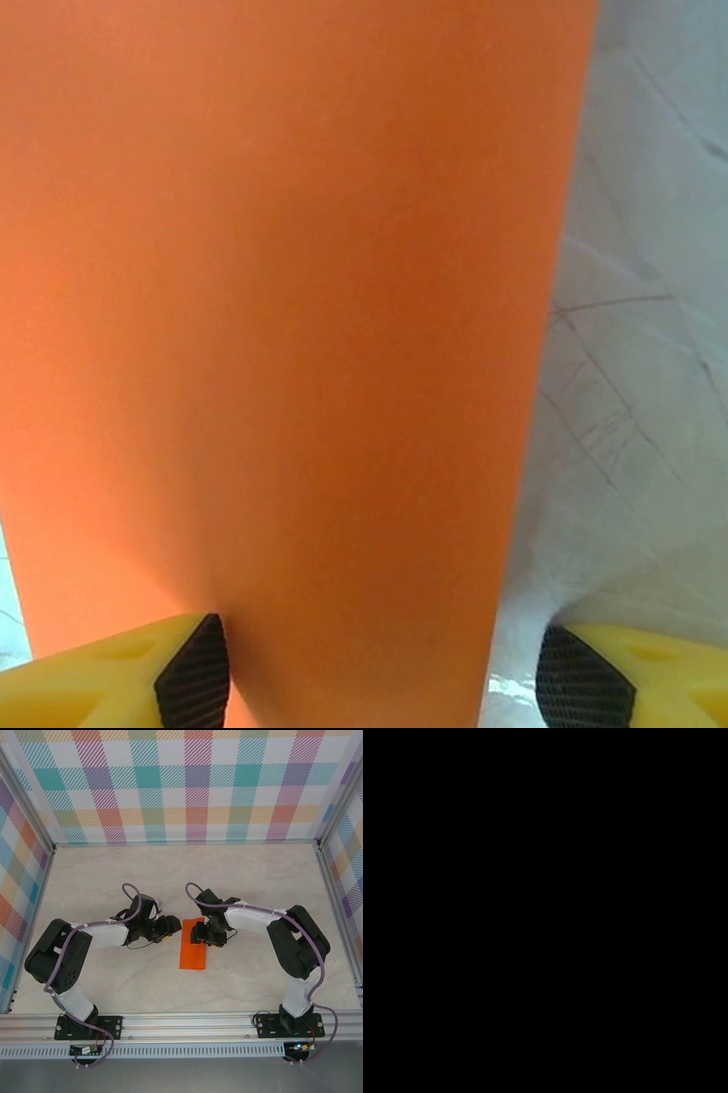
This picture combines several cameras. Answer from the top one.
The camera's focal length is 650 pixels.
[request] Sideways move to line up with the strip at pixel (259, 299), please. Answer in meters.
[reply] 0.016 m left
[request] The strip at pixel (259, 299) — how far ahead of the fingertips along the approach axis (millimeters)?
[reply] 8 mm
